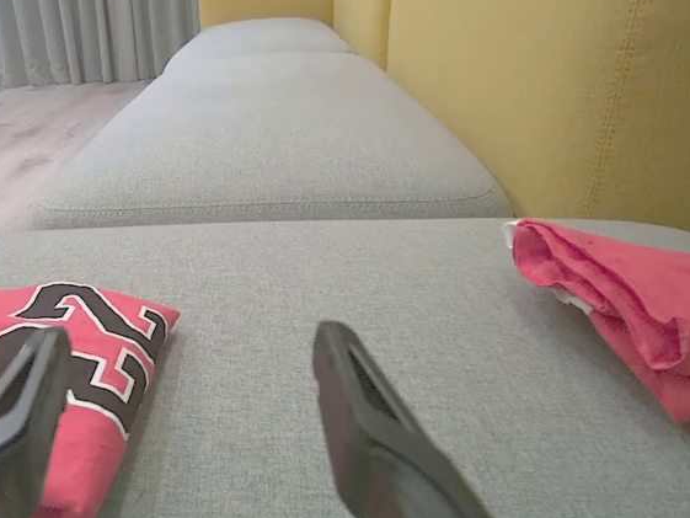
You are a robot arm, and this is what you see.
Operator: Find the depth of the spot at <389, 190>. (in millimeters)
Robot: 673 millimeters
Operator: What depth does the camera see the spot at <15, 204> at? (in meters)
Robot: 1.571 meters
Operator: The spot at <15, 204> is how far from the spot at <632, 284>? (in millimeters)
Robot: 1655 millimeters
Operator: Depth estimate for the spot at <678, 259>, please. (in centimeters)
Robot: 34.0 centimeters
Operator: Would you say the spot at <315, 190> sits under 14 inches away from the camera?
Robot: no
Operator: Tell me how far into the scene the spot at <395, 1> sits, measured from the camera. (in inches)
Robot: 60.9 inches
